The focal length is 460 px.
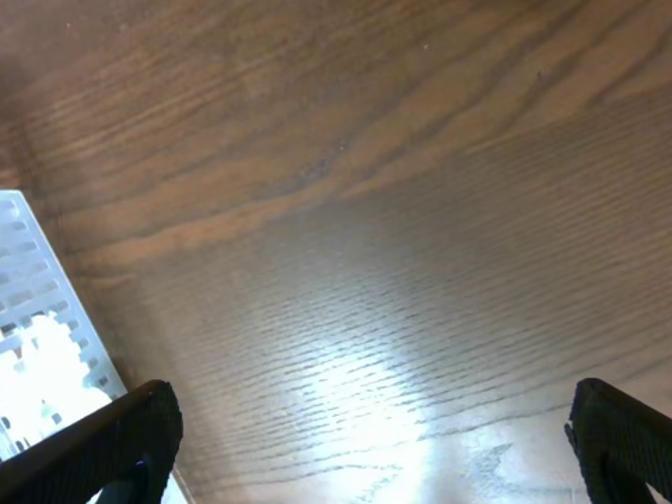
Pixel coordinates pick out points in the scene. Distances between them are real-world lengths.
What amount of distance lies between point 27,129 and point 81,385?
0.161 meters

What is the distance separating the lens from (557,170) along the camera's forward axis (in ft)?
0.785

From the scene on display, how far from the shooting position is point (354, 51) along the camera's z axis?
0.804 feet

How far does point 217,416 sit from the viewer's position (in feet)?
1.021

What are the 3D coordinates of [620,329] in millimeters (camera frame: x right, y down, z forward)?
(165, 45, 251)

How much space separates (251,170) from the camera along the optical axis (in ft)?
0.886

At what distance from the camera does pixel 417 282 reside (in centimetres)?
26.7

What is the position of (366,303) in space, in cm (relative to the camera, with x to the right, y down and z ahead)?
(1.9, 3.1, 27.5)

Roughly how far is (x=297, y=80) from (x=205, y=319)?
0.158 m

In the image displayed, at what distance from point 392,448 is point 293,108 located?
0.221m

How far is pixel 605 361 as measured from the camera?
257 millimetres

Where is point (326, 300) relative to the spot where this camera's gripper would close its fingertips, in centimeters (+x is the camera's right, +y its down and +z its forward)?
(-1.1, -0.5, 18.4)

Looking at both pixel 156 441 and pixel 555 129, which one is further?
pixel 555 129

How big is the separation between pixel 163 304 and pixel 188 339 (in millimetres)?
28

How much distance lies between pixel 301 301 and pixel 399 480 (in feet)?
0.450

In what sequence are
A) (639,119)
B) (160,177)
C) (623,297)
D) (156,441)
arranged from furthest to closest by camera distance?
1. (160,177)
2. (623,297)
3. (639,119)
4. (156,441)

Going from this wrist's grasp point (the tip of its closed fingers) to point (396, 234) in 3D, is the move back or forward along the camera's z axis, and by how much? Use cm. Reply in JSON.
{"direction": "forward", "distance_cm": 16.8}

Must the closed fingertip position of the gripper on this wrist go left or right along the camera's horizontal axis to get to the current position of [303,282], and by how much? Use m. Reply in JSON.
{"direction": "left", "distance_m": 0.026}

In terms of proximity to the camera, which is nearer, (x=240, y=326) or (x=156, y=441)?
(x=156, y=441)

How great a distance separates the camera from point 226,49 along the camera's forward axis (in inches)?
10.14

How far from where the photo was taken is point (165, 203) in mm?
284

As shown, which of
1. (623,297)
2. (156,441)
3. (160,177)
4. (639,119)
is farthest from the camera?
(160,177)

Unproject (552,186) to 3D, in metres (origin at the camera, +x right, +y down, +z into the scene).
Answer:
(0.119, -0.036, 0.242)

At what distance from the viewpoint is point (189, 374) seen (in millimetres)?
308

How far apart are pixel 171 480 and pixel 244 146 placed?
0.238 m

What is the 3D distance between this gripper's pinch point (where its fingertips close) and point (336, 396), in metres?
0.206

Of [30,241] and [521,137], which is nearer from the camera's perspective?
[521,137]
